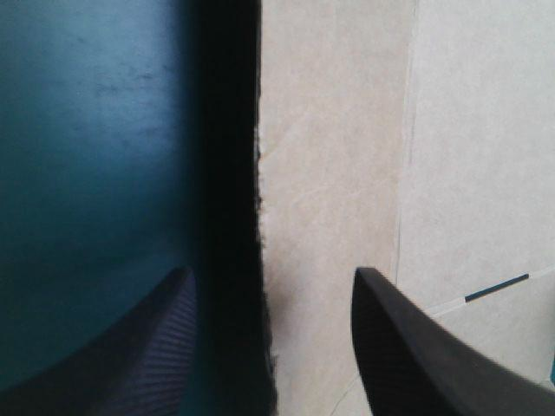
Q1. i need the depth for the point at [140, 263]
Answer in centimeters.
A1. ~14.9 cm

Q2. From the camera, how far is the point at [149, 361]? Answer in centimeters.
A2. ~7.9 cm

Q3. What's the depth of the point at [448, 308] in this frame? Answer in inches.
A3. ~9.4 in

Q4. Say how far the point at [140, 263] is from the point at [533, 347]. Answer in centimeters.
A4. ~28.2 cm

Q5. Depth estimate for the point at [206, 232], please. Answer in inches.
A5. ~6.3 in

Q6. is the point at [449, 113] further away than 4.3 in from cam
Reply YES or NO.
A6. YES

